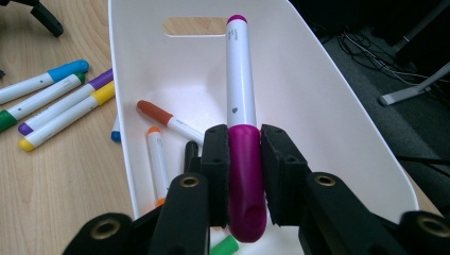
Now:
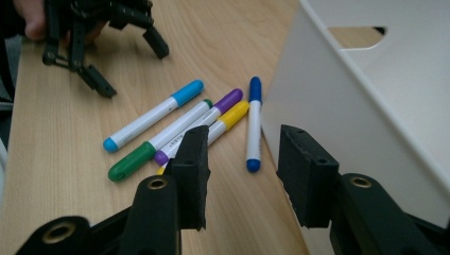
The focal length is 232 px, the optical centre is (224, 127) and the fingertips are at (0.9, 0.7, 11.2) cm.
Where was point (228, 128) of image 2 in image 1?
[100, 103]
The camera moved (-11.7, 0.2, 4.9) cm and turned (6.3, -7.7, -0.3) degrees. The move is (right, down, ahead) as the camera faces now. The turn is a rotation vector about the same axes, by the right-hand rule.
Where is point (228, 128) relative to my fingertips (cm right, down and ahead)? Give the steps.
Match in image 1: (100, 103)
Lens distortion: small
Without the rotation = (100, 103) rotated by (-6.3, 7.7, 0.3) degrees = (138, 129)
Parallax in x = 138 - 228 = -90 px
Pixels from centre = 138 - 224 = -86 px
Depth = (focal length * move right - pixels from centre * move ahead) / parallax = (232 * (-11.7) - (-86) * 4.9) / (-90) = (-2714.4 - (-421.4)) / (-90) = -2293 / (-90) = 25.5 cm
Right of the camera = (x - centre x) * depth / focal length = (228 - 224) * 25.5 / 232 = 0.4 cm
Down from the camera = (y - centre y) * depth / focal length = (128 - 127) * 25.5 / 232 = 0.1 cm
From the fingertips = (right, down, depth) - fingertips = (0.4, 0.1, 25.5) - (0.9, 0.7, 11.2) = (-0.5, -0.6, 14.3) cm
Would closing now pinch that exact spot? no
